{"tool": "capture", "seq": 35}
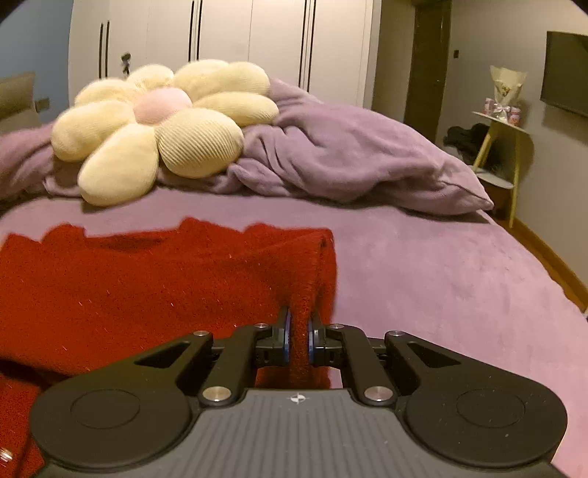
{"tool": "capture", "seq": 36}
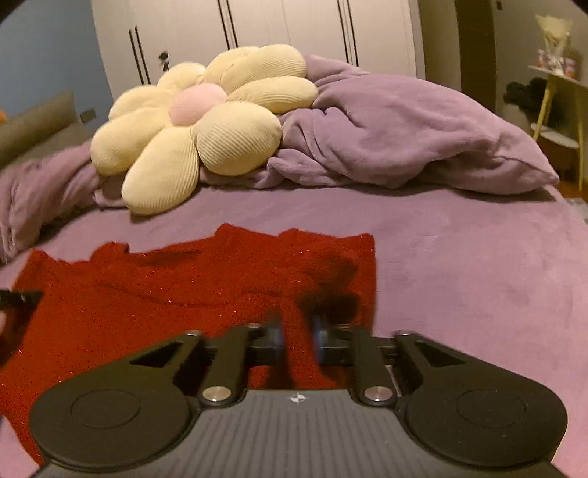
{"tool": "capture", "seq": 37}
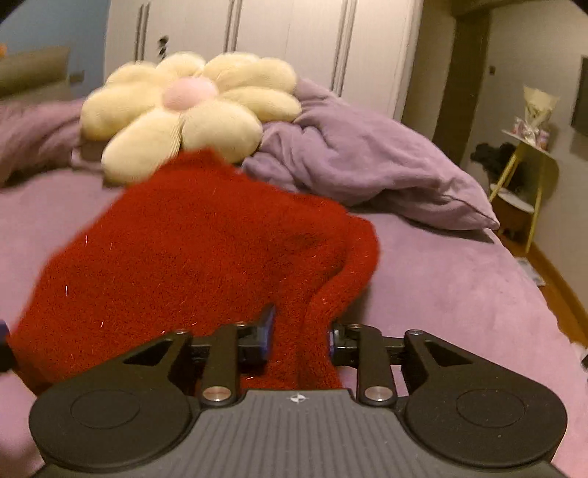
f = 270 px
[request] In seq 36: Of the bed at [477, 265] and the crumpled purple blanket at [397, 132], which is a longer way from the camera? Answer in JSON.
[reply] {"estimate": "crumpled purple blanket"}
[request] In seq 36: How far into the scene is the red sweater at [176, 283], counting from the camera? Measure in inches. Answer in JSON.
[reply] {"estimate_in": 8.8}
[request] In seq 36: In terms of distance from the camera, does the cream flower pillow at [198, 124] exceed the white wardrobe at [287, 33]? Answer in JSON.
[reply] {"estimate": false}
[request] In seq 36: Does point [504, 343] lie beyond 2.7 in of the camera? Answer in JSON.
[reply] {"estimate": true}
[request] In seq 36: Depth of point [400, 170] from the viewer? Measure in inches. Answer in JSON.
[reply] {"estimate_in": 12.2}
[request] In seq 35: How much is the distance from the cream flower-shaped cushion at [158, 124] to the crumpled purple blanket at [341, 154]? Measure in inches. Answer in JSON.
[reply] {"estimate_in": 14.6}
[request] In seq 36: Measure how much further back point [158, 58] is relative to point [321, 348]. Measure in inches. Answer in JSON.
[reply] {"estimate_in": 56.3}
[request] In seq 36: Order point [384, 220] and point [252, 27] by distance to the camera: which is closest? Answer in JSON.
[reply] {"estimate": "point [384, 220]"}
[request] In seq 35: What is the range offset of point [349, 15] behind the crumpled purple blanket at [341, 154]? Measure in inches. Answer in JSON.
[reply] {"estimate_in": 38.2}
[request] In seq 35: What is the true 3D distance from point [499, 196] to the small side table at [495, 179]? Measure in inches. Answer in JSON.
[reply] {"estimate_in": 5.5}
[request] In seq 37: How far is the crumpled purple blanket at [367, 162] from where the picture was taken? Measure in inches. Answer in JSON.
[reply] {"estimate_in": 15.2}
